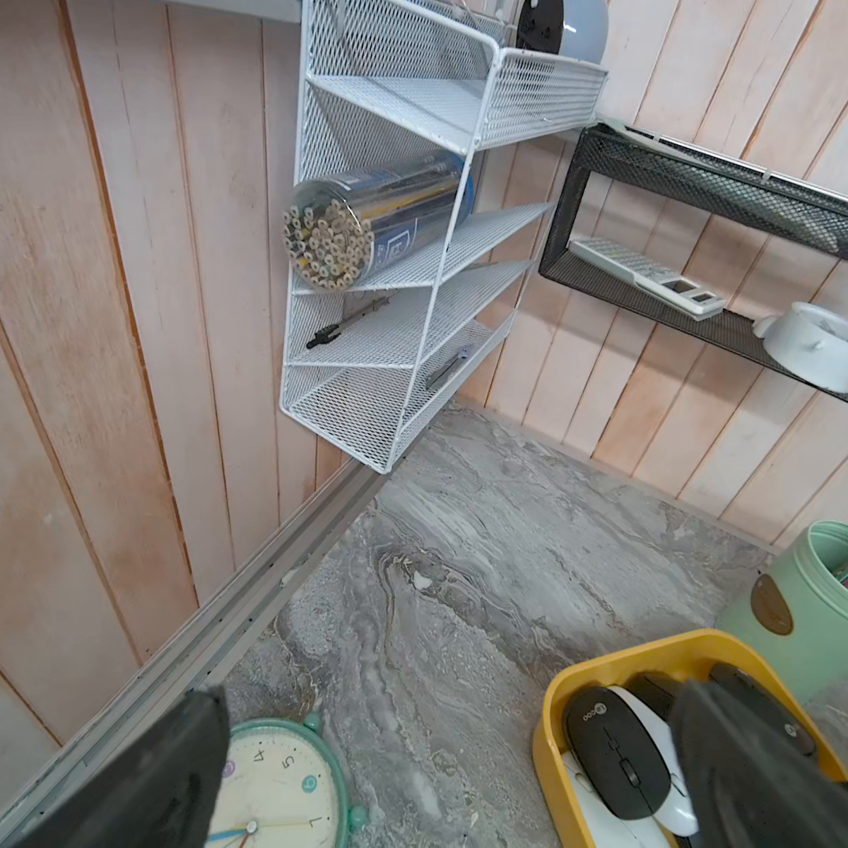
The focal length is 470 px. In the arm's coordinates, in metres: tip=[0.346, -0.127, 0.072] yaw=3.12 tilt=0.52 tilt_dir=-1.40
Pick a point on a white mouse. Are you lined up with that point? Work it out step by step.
White mouse: pixel (673, 814)
Spot straight below the gripper: (497, 490)
Gap right in the image ~ 0.038 m
Gap up in the image ~ -0.011 m
Image right, in the arm's axes = (cos(yaw), sin(yaw)) = (cos(3.12), sin(3.12)) = (-1.000, 0.022)
Image up, in the arm's axes = (-sin(yaw), cos(yaw)) = (-0.022, -1.000)
Move = gap right * image right + gap up * image up = 0.038 * (-1.000, 0.022) + (-0.011) * (-0.022, -1.000) = (-0.038, 0.012) m
Target = tip + move = (0.346, -0.127) + (-0.038, 0.012) = (0.308, -0.115) m
Length of the move = sqrt((-0.038)**2 + 0.012**2) = 0.040 m
Lined up (within 0.02 m)? 0.040 >= 0.02, so no
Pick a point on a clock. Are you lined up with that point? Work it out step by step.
Clock: pixel (282, 761)
Spot straight below the gripper: (497, 490)
Gap right in the image ~ -0.152 m
Gap up in the image ~ -0.160 m
Image right, in the arm's axes = (cos(yaw), sin(yaw)) = (cos(3.12), sin(3.12)) = (-1.000, 0.022)
Image up, in the arm's axes = (-sin(yaw), cos(yaw)) = (-0.022, -1.000)
Move = gap right * image right + gap up * image up = -0.152 * (-1.000, 0.022) + (-0.160) * (-0.022, -1.000) = (0.156, 0.157) m
Target = tip + move = (0.346, -0.127) + (0.156, 0.157) = (0.502, 0.030) m
Length of the move = sqrt(0.156**2 + 0.157**2) = 0.221 m
Lined up (within 0.02 m)? 0.221 >= 0.02, so no
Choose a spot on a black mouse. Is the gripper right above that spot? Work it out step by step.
Black mouse: pixel (616, 752)
Spot straight below the gripper: (497, 490)
Gap right in the image ~ 0.088 m
Gap up in the image ~ -0.156 m
Image right, in the arm's axes = (cos(yaw), sin(yaw)) = (cos(3.12), sin(3.12)) = (-1.000, 0.022)
Image up, in the arm's axes = (-sin(yaw), cos(yaw)) = (-0.022, -1.000)
Move = gap right * image right + gap up * image up = 0.088 * (-1.000, 0.022) + (-0.156) * (-0.022, -1.000) = (-0.085, 0.158) m
Target = tip + move = (0.346, -0.127) + (-0.085, 0.158) = (0.261, 0.031) m
Length of the move = sqrt((-0.085)**2 + 0.158**2) = 0.179 m
Lined up (within 0.02 m)? 0.179 >= 0.02, so no
